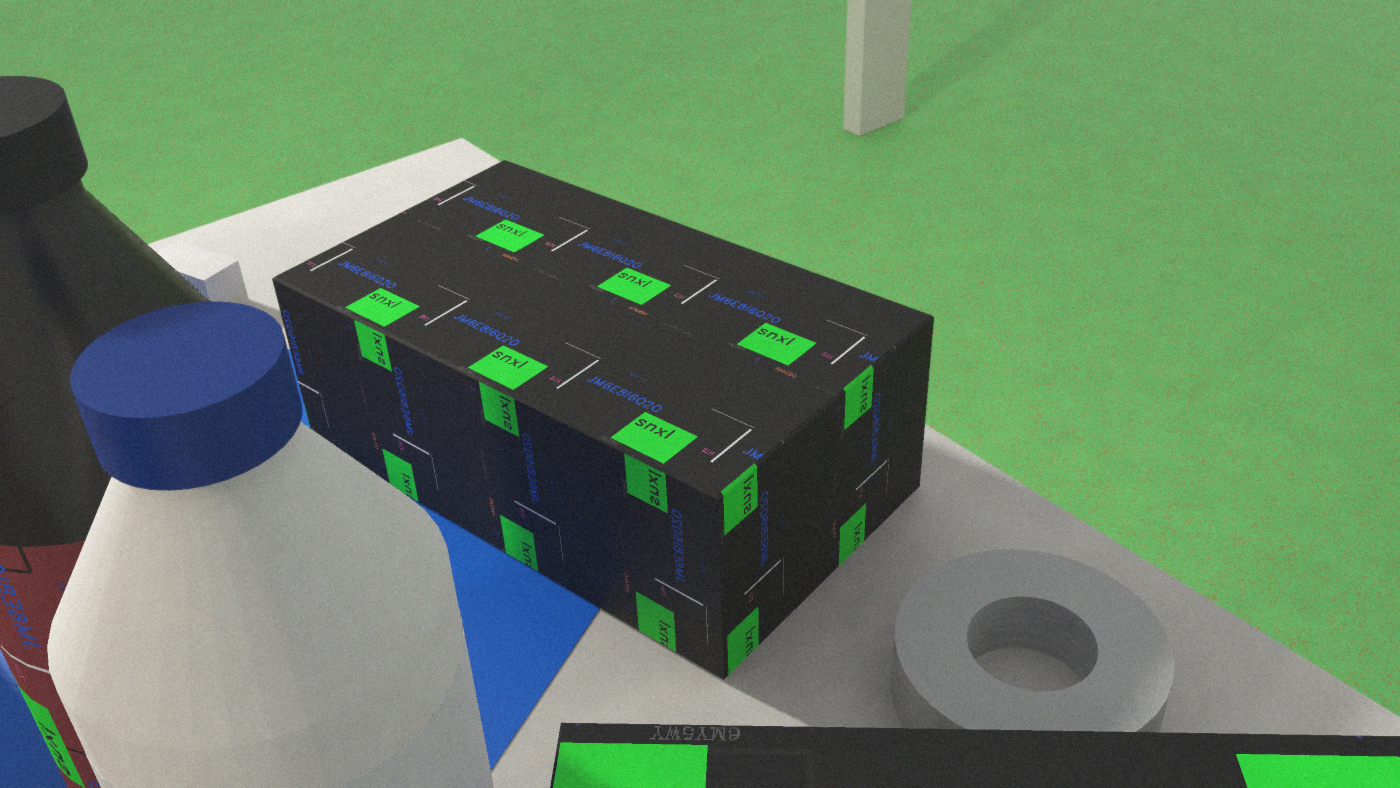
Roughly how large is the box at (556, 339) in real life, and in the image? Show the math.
Actual size ≈ 18.4 cm
Opposite edges: (367, 229), (877, 526)
Apparent size = √((877 - 367)² + (526 - 229)²) = 590 px
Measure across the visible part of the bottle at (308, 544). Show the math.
Actual size ≈ 5.6 cm
Opposite edges: (84, 544), (445, 544)
Apparent size = 445 - 84 = 361 px
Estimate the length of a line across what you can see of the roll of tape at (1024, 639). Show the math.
Actual size ≈ 6.8 cm
Opposite edges: (894, 637), (1169, 642)
Apparent size = √((1169 - 894)² + (642 - 637)²) = 275 px
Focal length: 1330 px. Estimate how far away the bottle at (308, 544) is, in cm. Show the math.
Depth = focal length × actual size / apparent size = 1330 × 5.6 / 361 = 20.6 cm
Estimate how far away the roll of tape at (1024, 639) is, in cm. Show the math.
Depth = focal length × actual size / apparent size = 1330 × 6.8 / 275 = 32.9 cm
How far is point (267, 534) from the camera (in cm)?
19.7
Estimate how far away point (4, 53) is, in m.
3.205
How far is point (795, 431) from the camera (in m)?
0.331
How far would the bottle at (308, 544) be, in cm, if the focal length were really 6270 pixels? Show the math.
Depth = focal length × actual size / apparent size = 6270 × 5.6 / 361 = 97.3 cm
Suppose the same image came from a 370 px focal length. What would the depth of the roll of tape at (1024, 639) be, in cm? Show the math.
Depth = focal length × actual size / apparent size = 370 × 6.8 / 275 = 9.1 cm
